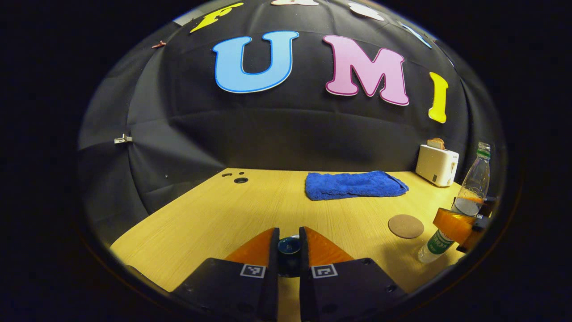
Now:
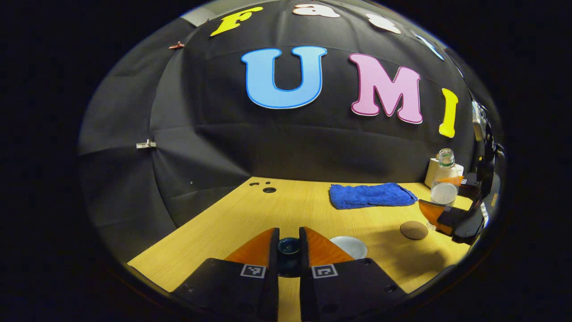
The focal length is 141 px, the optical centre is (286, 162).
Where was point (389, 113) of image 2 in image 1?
[370, 93]
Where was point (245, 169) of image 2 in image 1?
[219, 160]
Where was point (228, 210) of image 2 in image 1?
[194, 202]
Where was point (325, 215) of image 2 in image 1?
[296, 207]
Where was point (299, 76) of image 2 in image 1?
[268, 59]
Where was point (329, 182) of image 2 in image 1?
[306, 171]
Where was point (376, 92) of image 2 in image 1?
[354, 71]
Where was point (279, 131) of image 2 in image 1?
[248, 117]
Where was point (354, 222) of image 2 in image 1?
[331, 215]
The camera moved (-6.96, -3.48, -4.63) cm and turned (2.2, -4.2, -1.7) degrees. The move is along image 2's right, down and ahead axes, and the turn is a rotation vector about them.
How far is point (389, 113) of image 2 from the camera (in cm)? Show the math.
Match in image 1: (370, 93)
Lens distortion: too large to triangulate
Depth by eye: about 41.5 cm
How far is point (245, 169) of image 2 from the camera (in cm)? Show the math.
Match in image 1: (219, 160)
Lens distortion: too large to triangulate
Depth by eye: about 65.6 cm
